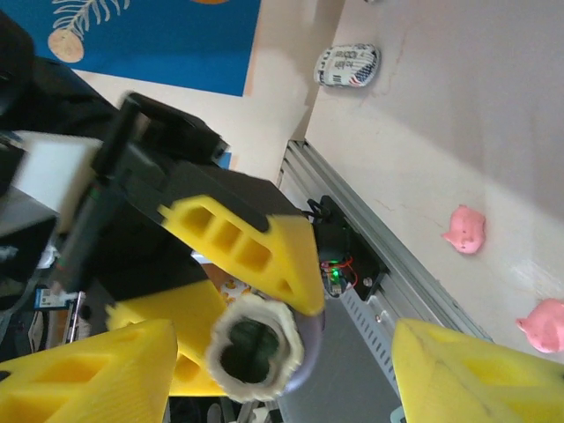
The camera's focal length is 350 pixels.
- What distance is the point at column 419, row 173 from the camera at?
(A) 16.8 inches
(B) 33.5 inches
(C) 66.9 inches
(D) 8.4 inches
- A
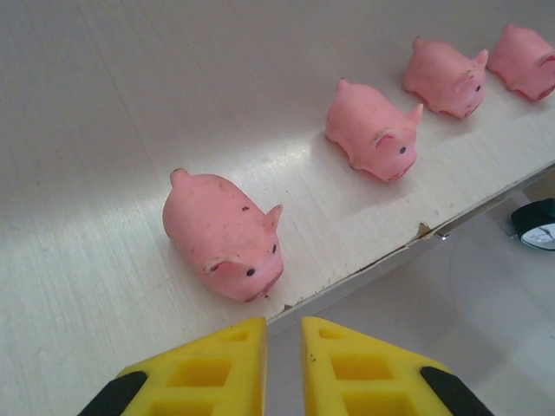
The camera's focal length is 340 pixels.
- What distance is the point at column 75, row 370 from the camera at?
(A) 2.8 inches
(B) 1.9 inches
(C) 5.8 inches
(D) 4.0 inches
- D
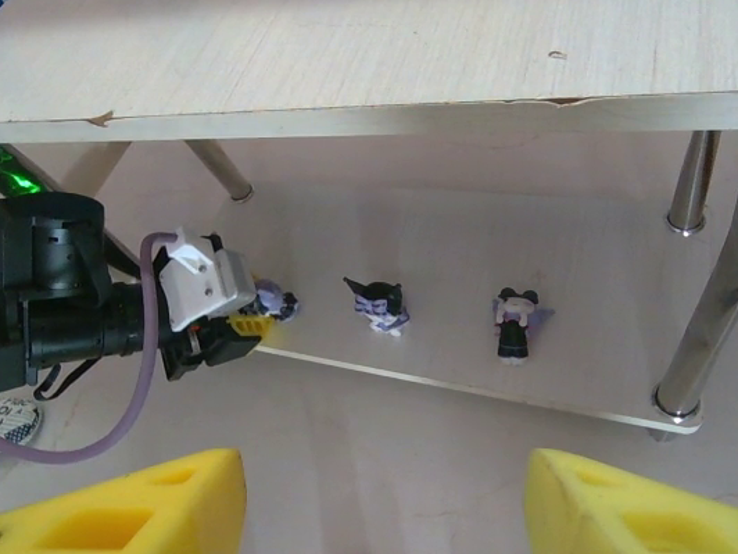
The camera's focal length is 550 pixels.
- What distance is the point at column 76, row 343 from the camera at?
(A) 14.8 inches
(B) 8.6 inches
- A
